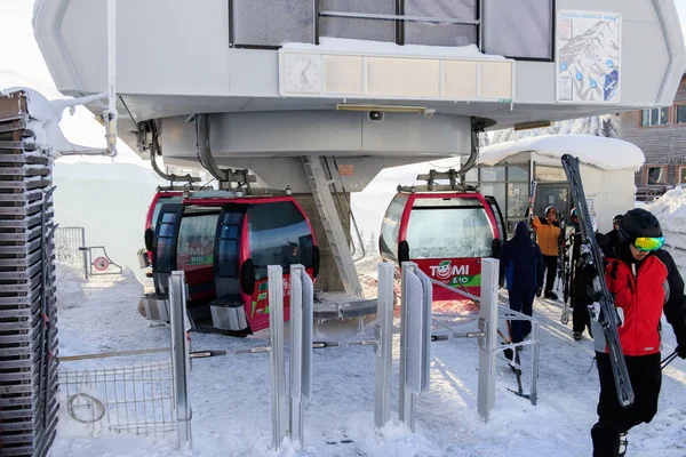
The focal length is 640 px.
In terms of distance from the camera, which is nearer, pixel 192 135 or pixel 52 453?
pixel 52 453

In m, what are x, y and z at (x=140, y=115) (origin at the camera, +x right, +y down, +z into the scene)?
(-3.04, -1.68, 9.55)

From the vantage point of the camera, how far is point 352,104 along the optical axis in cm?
806

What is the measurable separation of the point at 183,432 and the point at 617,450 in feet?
9.98

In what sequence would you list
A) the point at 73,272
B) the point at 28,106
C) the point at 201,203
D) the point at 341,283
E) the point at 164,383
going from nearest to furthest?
the point at 28,106 → the point at 164,383 → the point at 201,203 → the point at 341,283 → the point at 73,272

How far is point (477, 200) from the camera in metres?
9.78

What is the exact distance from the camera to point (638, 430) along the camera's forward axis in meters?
5.32

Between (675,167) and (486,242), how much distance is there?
21.9 metres

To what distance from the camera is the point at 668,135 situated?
28.1m

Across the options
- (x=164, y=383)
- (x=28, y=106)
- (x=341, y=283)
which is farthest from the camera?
(x=341, y=283)

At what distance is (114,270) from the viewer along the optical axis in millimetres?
16312

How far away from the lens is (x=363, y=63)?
768cm

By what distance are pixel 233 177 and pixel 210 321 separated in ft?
7.31

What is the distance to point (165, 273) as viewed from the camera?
30.1ft

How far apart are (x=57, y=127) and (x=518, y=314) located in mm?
4204

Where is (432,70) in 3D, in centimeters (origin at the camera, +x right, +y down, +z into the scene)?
(111, -196, 789)

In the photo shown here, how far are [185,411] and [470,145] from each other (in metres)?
7.23

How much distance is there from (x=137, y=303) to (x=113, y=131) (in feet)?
21.6

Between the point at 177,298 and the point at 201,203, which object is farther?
the point at 201,203

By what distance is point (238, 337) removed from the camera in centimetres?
884

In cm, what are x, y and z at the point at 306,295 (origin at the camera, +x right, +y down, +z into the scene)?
(-28, 52, 496)

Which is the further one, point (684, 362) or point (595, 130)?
point (595, 130)

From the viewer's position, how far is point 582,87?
28.1ft
